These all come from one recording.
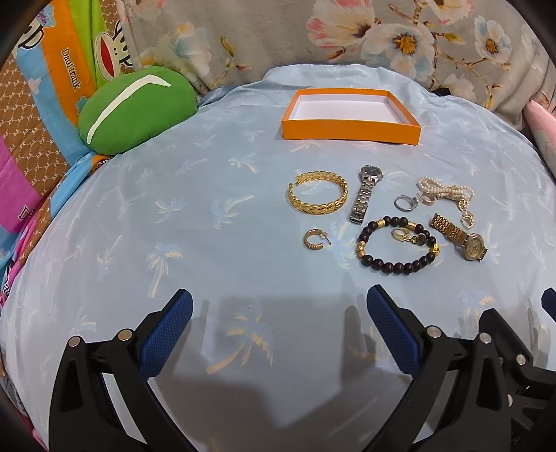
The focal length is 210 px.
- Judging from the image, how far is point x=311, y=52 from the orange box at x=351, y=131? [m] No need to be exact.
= 0.36
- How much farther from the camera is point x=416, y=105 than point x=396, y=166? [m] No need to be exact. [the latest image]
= 0.12
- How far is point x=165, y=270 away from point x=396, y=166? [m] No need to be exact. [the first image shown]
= 0.27
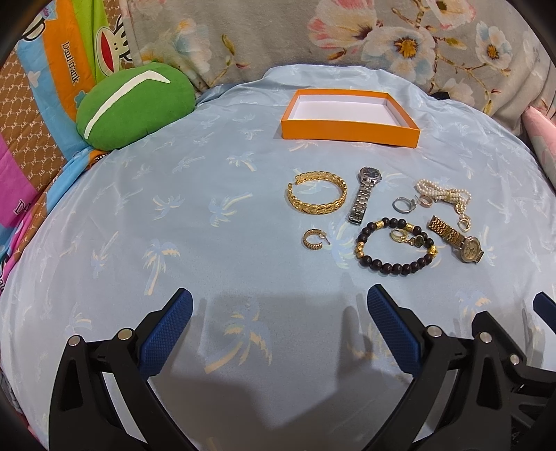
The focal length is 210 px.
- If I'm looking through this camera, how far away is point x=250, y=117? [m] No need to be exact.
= 0.38
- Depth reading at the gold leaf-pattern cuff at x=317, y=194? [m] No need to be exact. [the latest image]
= 0.20
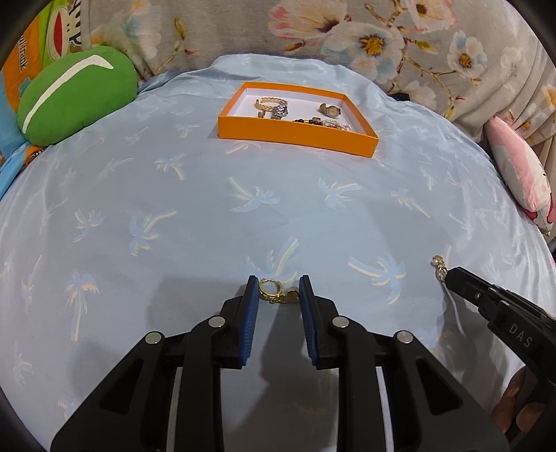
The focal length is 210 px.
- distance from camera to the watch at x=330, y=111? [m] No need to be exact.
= 0.33
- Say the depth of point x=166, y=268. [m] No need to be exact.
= 0.13
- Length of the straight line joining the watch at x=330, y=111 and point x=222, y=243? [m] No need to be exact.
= 0.31
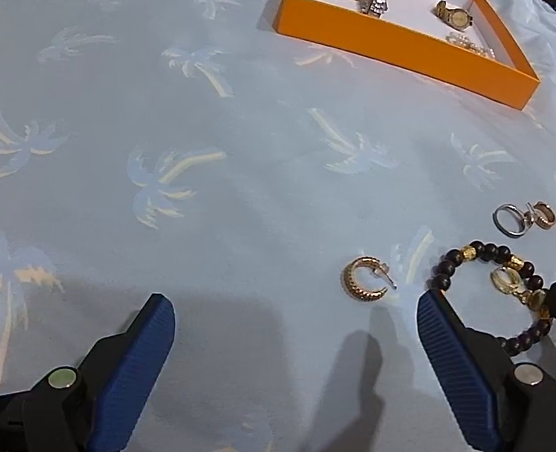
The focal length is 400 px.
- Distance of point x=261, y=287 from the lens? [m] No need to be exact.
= 0.14
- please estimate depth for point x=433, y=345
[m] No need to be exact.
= 0.10
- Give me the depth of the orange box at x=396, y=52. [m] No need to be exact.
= 0.25
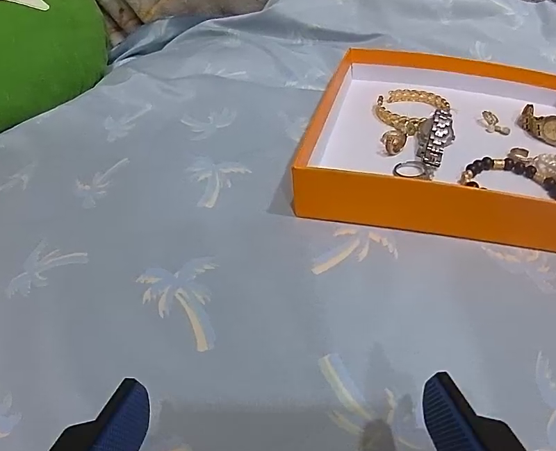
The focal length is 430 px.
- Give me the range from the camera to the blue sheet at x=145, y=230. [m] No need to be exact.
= 0.23
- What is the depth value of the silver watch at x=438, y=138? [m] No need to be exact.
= 0.25
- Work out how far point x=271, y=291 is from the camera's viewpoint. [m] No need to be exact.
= 0.18
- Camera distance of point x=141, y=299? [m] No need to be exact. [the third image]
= 0.11
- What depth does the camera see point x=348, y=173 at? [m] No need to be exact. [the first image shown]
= 0.22
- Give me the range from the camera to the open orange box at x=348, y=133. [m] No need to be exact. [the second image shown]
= 0.27
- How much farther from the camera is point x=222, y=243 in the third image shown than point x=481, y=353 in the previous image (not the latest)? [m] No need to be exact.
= 0.06
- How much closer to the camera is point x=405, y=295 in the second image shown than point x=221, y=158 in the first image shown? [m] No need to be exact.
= 0.16
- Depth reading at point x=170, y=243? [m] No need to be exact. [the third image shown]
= 0.14
